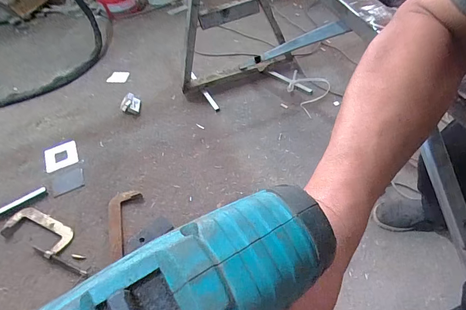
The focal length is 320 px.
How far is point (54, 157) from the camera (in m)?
1.240
